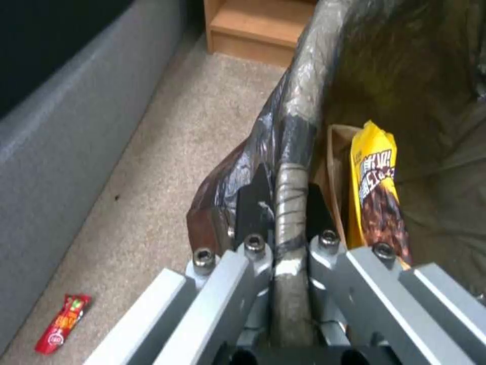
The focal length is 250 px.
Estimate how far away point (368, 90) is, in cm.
20.7
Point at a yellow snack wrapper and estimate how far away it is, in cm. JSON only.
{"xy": [377, 222], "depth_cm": 20.5}
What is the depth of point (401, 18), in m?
0.157
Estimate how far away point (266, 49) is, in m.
0.689
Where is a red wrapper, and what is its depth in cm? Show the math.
Position in the image: (58, 331)
Edge pixels: (54, 318), (71, 329)
Apparent span = √((71 − 54)² + (329 − 318)²) = 20 px
Physical span ≈ 2.8 cm
Depth = focal length × physical span / apparent span = 250 × 2.8 / 20 = 35.0 cm
